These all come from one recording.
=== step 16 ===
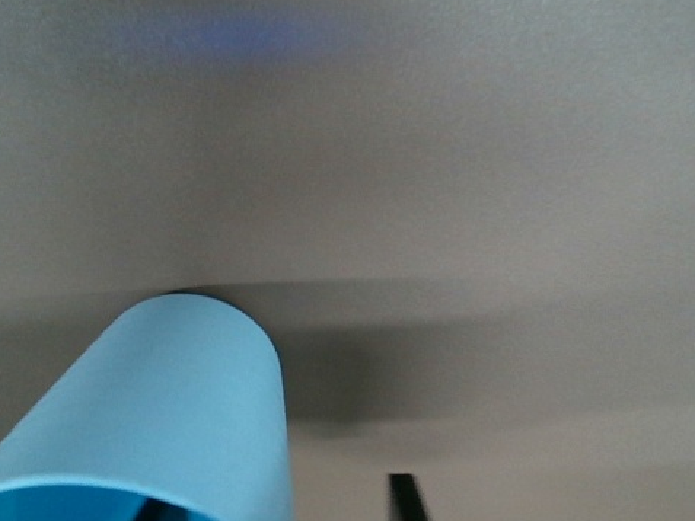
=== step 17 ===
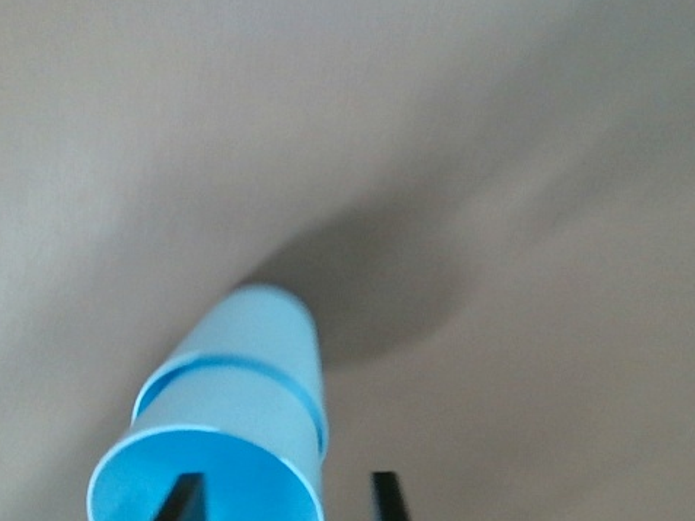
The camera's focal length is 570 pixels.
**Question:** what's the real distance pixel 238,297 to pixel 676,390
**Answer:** 232mm

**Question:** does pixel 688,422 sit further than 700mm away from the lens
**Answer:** No

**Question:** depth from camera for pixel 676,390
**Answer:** 297mm

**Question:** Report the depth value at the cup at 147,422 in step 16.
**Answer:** 115mm

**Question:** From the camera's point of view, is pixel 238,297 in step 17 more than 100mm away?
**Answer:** Yes

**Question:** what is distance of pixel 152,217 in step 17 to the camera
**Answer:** 261mm

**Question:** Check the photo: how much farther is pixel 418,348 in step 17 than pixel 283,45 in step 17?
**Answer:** 48mm

